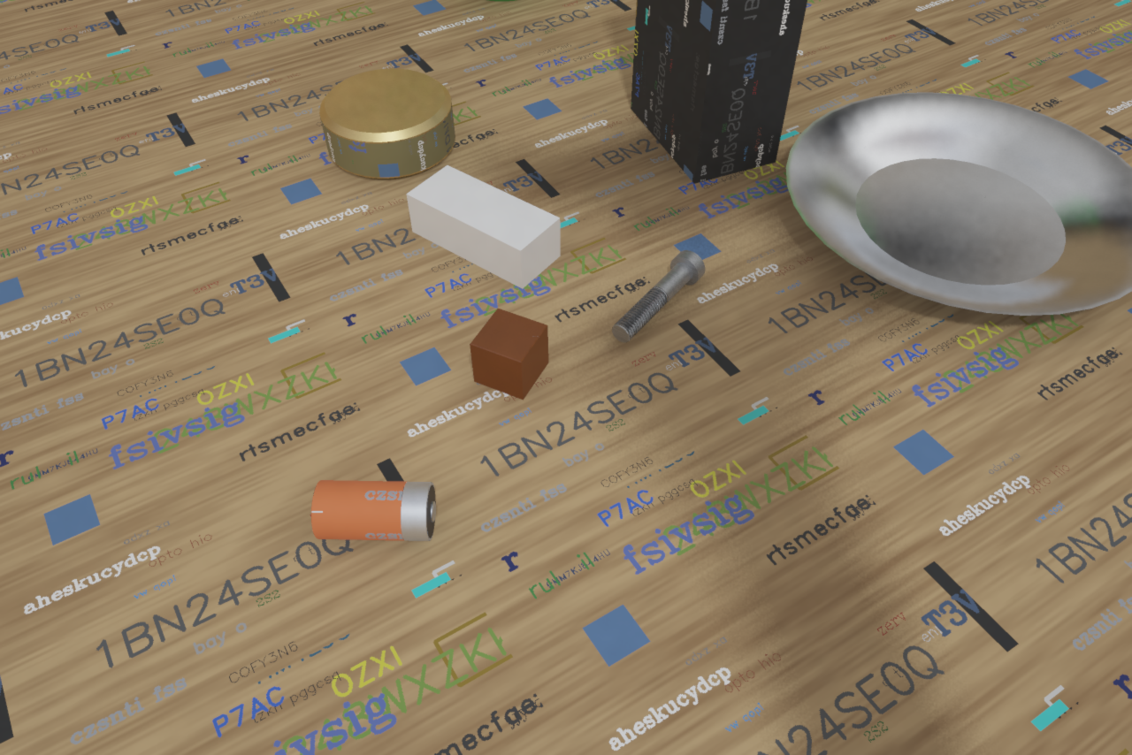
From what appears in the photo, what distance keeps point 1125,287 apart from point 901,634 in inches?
9.59

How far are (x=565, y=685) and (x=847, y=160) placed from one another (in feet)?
1.273

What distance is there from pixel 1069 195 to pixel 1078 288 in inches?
3.79

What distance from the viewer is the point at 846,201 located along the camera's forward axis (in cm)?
56.6

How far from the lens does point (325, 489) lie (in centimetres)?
39.9

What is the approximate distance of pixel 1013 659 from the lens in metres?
0.373

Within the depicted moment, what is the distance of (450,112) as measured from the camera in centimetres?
59.4

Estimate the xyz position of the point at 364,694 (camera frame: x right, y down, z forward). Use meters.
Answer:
(-0.080, 0.126, 0.365)

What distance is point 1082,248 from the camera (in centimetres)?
53.3

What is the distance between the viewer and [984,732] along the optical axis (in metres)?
0.354

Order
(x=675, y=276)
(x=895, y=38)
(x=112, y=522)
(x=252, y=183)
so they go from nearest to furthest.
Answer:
1. (x=112, y=522)
2. (x=675, y=276)
3. (x=252, y=183)
4. (x=895, y=38)

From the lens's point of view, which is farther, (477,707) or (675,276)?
(675,276)

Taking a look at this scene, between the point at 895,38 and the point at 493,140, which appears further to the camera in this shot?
the point at 895,38

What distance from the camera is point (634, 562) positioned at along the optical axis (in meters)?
0.404

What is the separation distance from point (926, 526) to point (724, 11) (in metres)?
0.293

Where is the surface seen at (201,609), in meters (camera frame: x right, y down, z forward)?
(-0.155, 0.098, 0.390)

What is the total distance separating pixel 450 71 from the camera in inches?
26.90
